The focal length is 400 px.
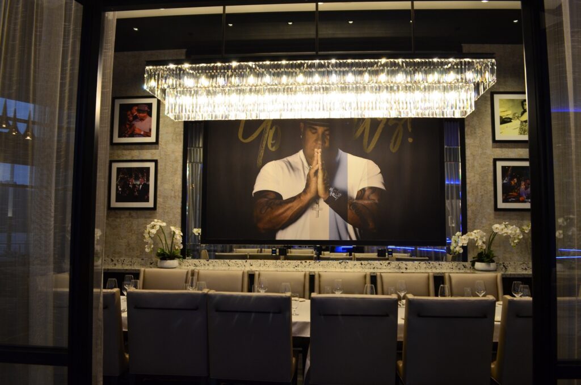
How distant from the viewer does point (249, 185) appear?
16.6ft

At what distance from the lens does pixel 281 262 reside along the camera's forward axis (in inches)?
193

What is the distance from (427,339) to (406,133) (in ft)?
10.0

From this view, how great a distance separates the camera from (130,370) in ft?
8.68

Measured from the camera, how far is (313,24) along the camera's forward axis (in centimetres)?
467

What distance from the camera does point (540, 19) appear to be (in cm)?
153

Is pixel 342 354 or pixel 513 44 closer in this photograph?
pixel 342 354

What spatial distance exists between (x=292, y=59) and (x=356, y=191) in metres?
2.22

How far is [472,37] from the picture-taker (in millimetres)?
4898

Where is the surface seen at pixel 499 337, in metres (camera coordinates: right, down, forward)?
(1.34, 0.93, 2.60)

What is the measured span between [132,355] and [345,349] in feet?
4.53

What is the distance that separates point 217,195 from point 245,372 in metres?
2.84

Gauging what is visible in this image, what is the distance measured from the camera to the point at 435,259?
5016mm

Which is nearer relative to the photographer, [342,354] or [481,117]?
[342,354]

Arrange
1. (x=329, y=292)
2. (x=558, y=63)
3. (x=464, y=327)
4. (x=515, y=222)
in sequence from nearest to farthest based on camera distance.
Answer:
(x=558, y=63)
(x=464, y=327)
(x=329, y=292)
(x=515, y=222)

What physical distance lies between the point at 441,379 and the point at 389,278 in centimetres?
167

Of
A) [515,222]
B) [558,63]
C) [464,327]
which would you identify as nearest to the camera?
[558,63]

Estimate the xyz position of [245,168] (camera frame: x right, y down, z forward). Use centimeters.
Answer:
(-57, -30, 508)

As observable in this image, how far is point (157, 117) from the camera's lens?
5234 millimetres

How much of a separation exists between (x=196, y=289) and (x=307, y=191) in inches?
80.9

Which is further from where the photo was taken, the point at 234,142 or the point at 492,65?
the point at 234,142

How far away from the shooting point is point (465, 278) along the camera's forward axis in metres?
4.04

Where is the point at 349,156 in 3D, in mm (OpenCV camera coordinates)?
(728, -443, 4965)
